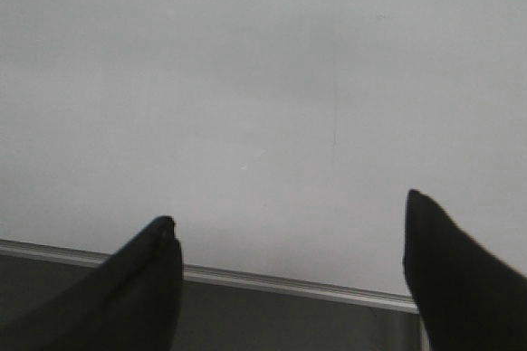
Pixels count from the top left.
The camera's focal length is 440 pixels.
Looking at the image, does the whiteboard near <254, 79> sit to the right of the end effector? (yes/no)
No.
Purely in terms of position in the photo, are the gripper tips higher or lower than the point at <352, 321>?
Higher.
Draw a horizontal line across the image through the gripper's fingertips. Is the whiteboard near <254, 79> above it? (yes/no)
Yes.
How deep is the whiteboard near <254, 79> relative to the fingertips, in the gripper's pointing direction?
22.4 cm.
